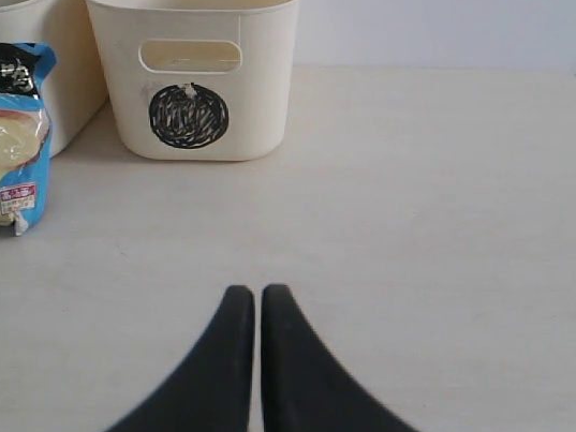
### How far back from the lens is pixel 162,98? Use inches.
Its depth is about 16.9 inches.

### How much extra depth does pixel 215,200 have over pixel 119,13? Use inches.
Something like 2.2 inches.

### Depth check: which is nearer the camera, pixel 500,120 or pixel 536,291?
Pixel 536,291 is the nearer one.

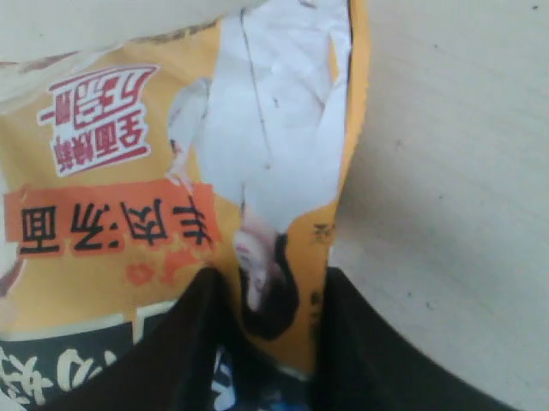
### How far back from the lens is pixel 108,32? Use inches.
Its depth is about 7.3 inches.

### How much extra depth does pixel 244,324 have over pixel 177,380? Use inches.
Something like 0.8 inches.

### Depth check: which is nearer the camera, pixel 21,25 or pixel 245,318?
Pixel 245,318 is the nearer one.

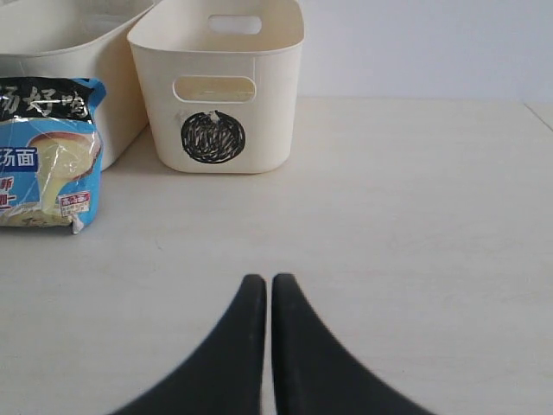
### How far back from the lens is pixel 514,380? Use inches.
Its depth is about 11.4 inches.

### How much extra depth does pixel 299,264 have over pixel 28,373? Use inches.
Something like 3.4 inches.

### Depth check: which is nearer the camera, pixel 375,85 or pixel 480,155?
Pixel 480,155 is the nearer one.

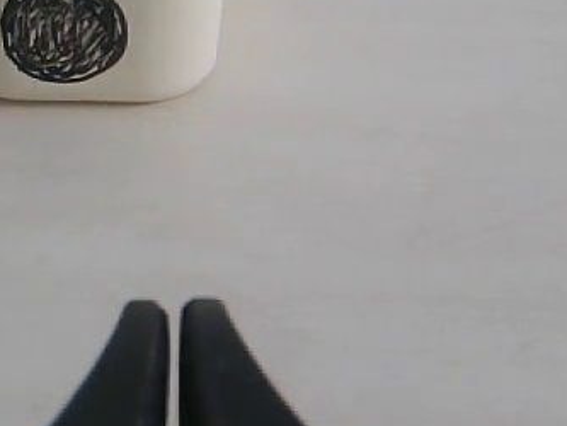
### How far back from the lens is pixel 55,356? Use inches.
Its depth is about 13.2 inches.

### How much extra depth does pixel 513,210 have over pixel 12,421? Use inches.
Something like 4.7 inches.

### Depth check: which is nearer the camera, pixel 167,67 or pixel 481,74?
Pixel 167,67 is the nearer one.

